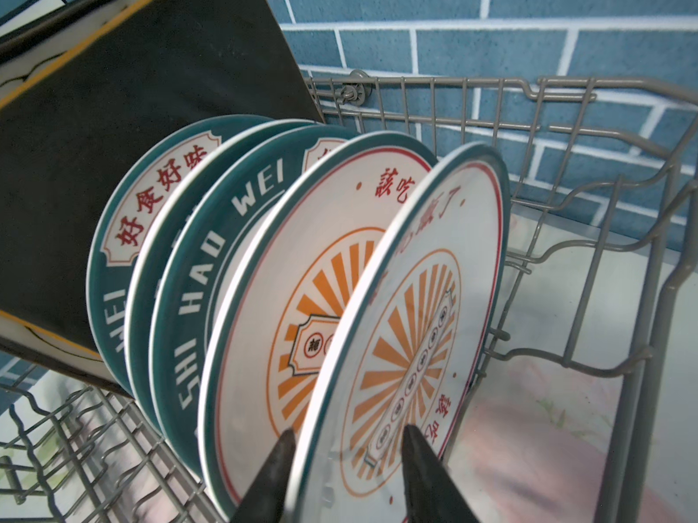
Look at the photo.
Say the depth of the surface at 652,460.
Approx. 6.7 in.
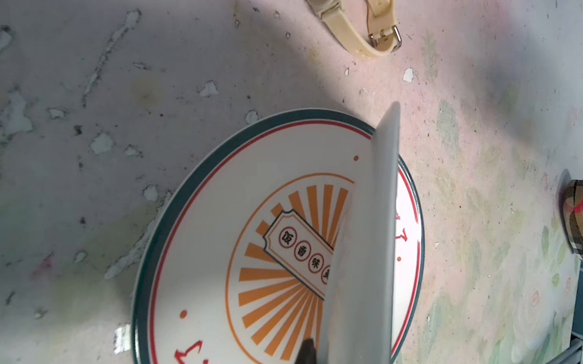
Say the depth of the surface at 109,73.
Approx. 5.0 in.
